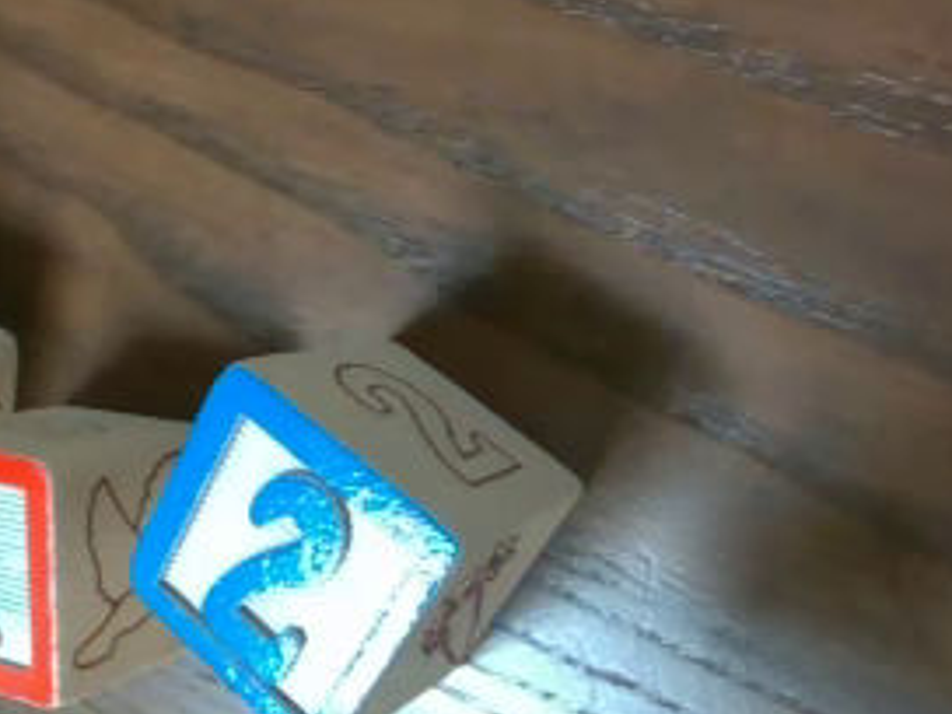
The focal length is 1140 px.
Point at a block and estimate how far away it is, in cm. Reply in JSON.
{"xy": [362, 512], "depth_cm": 10.3}
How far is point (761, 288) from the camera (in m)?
0.109
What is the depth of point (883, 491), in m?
0.106
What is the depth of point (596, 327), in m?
0.119
